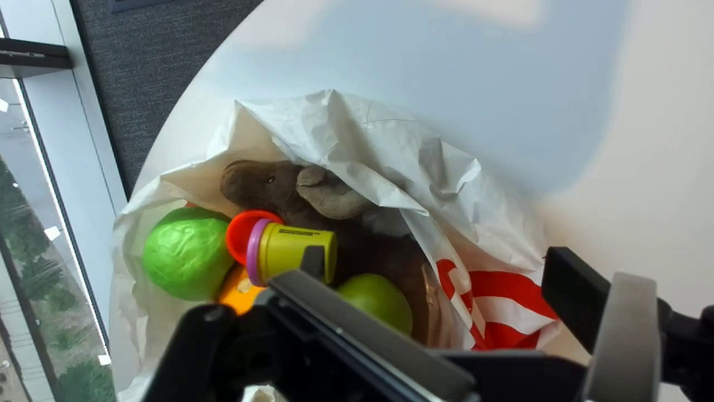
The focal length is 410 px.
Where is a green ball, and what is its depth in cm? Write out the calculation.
Pixel: (187, 260)
Edge pixels: (167, 292), (212, 212)
Span in the image = sqrt((212 - 167)^2 + (292 - 212)^2) = 92 px
True span ≈ 7.3 cm
Depth = focal length * true span / span in the image = 410 * 7.3 / 92 = 32.5 cm
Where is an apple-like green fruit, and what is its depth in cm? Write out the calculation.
Pixel: (368, 291)
Edge pixels: (347, 280), (412, 315)
Span in the image = sqrt((412 - 347)^2 + (315 - 280)^2) = 74 px
True span ≈ 5.5 cm
Depth = focal length * true span / span in the image = 410 * 5.5 / 74 = 30.5 cm
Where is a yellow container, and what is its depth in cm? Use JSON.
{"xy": [286, 240], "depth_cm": 28.5}
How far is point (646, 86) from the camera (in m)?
0.315
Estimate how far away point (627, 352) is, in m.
0.085
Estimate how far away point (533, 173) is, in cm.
34.4
